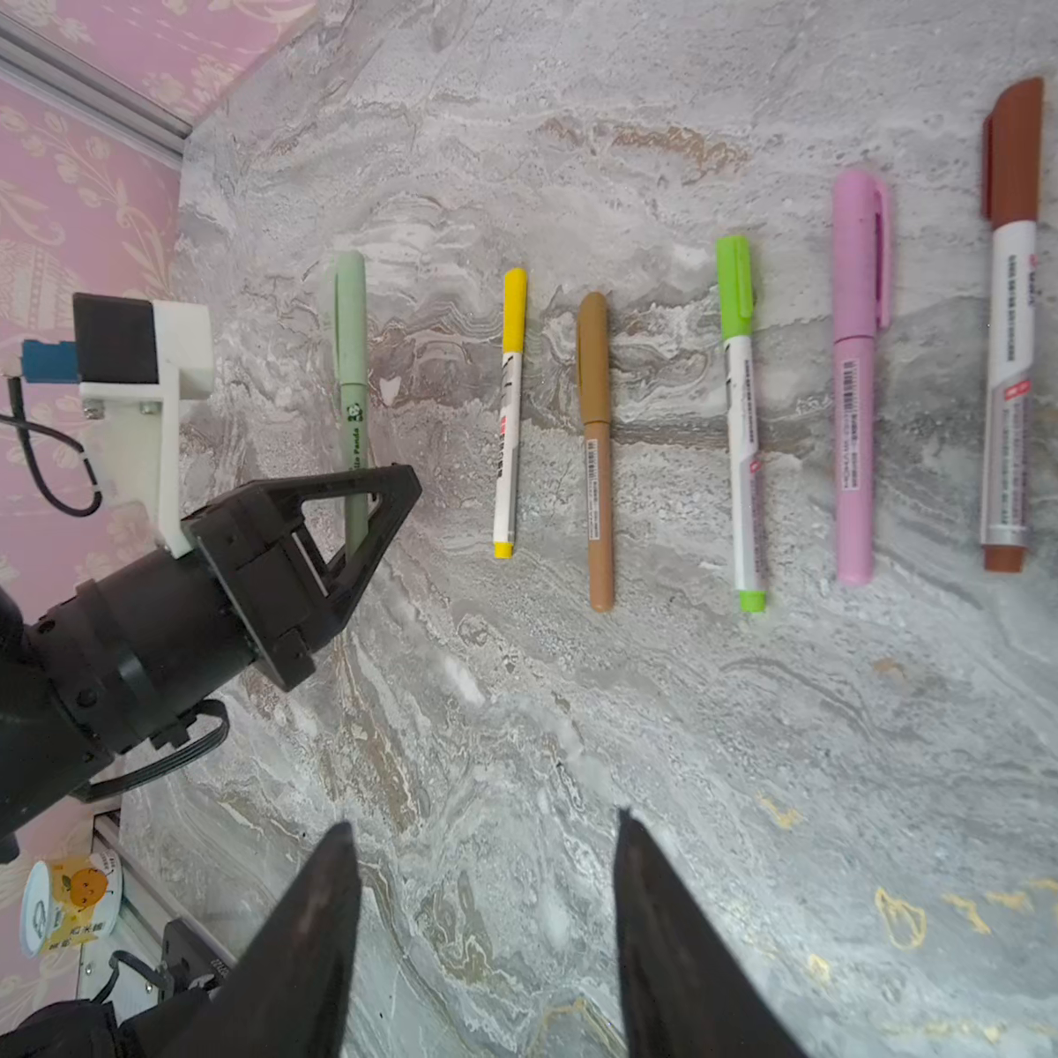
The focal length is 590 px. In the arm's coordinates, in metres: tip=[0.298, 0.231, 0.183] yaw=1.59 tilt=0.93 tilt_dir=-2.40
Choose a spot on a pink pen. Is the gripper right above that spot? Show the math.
Pink pen: pixel (860, 192)
Going straight down, the gripper lands at: (779, 727)
Offset right in the image ≈ 0.045 m
Offset up in the image ≈ 0.174 m
Image right, in the arm's axes = (cos(yaw), sin(yaw)) = (cos(1.59), sin(1.59)) = (-0.019, 1.000)
Image up, in the arm's axes = (-sin(yaw), cos(yaw)) = (-1.000, -0.019)
Move = offset right × image right + offset up × image up = 0.045 × (-0.019, 1.000) + 0.174 × (-1.000, -0.019) = (-0.175, 0.042) m
New position = tip + move = (0.298, 0.231) + (-0.175, 0.042) = (0.123, 0.273) m
Distance to move = √((-0.175)² + 0.042²) = 0.180 m
Lined up (within 0.02 m)? 0.180 ≥ 0.02, so no
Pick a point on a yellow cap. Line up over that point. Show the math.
Yellow cap: pixel (513, 277)
Going straight down, the gripper lands at: (779, 727)
Offset right in the image ≈ -0.107 m
Offset up in the image ≈ 0.204 m
Image right, in the arm's axes = (cos(yaw), sin(yaw)) = (cos(1.59), sin(1.59)) = (-0.019, 1.000)
Image up, in the arm's axes = (-sin(yaw), cos(yaw)) = (-1.000, -0.019)
Move = offset right × image right + offset up × image up = -0.107 × (-0.019, 1.000) + 0.204 × (-1.000, -0.019) = (-0.202, -0.111) m
New position = tip + move = (0.298, 0.231) + (-0.202, -0.111) = (0.096, 0.120) m
Distance to move = √((-0.202)² + (-0.111)²) = 0.230 m
Lined up before the move (within 0.02 m)? 0.230 ≥ 0.02, so no
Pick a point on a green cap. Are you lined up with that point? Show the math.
Green cap: pixel (731, 248)
Going straight down, the gripper lands at: (779, 727)
Offset right in the image ≈ 0.001 m
Offset up in the image ≈ 0.174 m
Image right, in the arm's axes = (cos(yaw), sin(yaw)) = (cos(1.59), sin(1.59)) = (-0.019, 1.000)
Image up, in the arm's axes = (-sin(yaw), cos(yaw)) = (-1.000, -0.019)
Move = offset right × image right + offset up × image up = 0.001 × (-0.019, 1.000) + 0.174 × (-1.000, -0.019) = (-0.174, -0.002) m
New position = tip + move = (0.298, 0.231) + (-0.174, -0.002) = (0.124, 0.229) m
Distance to move = √((-0.174)² + (-0.002)²) = 0.174 m
Lined up (within 0.02 m)? 0.174 ≥ 0.02, so no
